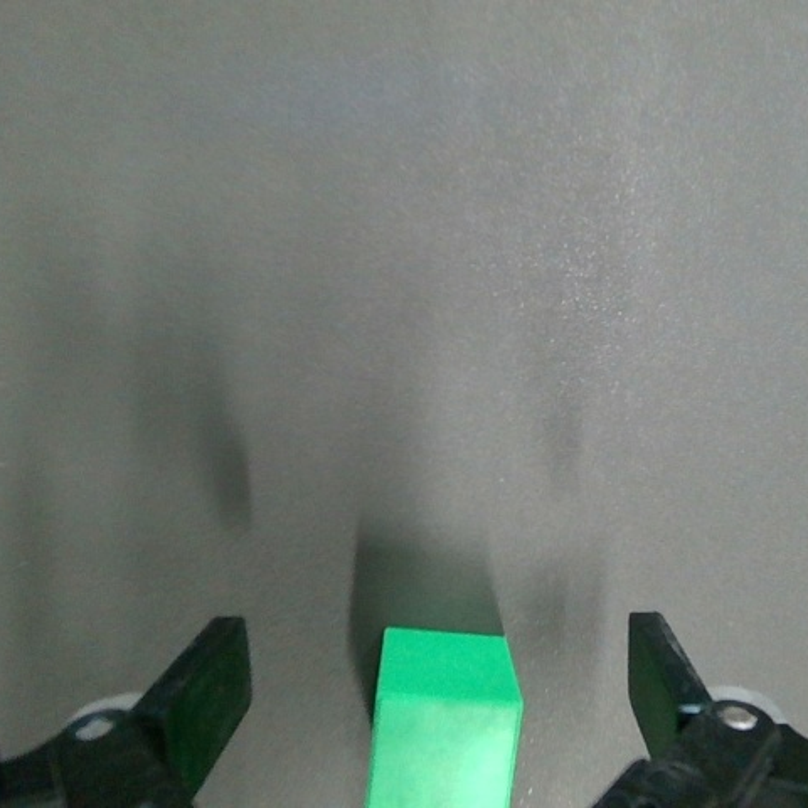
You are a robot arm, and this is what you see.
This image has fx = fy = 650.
claw alignment to the green cube located at x=448, y=694:
Right: 0.3 cm, down: 0.4 cm
